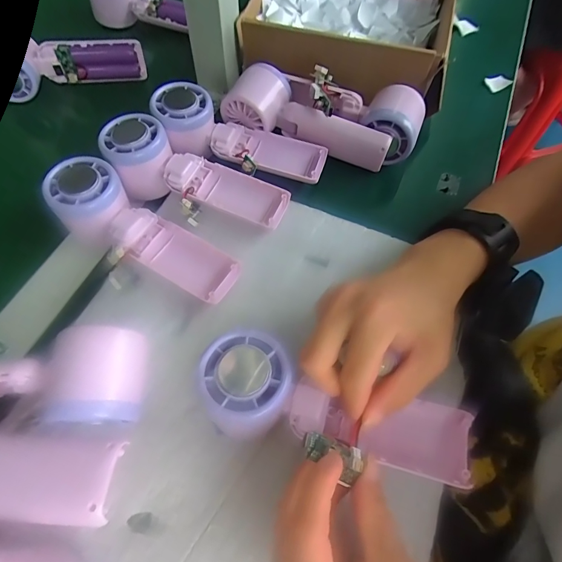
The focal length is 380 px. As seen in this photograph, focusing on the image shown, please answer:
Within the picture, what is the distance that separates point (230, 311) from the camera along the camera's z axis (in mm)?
285

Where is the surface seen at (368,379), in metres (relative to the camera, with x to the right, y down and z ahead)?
(0.048, 0.054, 0.207)

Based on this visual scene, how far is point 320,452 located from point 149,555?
0.12 meters

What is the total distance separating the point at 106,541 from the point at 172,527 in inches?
1.46

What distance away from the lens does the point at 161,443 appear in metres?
0.25

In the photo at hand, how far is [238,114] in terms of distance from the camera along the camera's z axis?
1.197 feet

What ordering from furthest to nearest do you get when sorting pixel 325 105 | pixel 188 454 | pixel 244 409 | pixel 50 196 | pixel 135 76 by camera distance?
pixel 135 76 > pixel 325 105 > pixel 50 196 > pixel 188 454 > pixel 244 409

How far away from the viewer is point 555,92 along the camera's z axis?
120.8 centimetres

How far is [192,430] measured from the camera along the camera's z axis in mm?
252

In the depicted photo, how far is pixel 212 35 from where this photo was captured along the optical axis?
0.38 meters

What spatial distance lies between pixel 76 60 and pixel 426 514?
537 mm

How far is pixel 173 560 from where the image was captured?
219 mm

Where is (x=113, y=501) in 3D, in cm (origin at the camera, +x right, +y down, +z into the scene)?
(-10.4, 13.6, 23.3)

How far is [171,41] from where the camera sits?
19.67 inches

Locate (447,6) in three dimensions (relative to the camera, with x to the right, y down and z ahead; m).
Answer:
(0.249, -0.410, 0.566)

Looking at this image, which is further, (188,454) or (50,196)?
(50,196)

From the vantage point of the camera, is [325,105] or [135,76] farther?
[135,76]

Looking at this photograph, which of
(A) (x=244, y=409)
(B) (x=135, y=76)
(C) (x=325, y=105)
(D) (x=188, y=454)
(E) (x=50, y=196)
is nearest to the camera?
(A) (x=244, y=409)

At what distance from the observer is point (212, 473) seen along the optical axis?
0.794 ft

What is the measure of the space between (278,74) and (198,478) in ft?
1.15

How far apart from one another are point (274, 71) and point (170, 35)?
0.23m
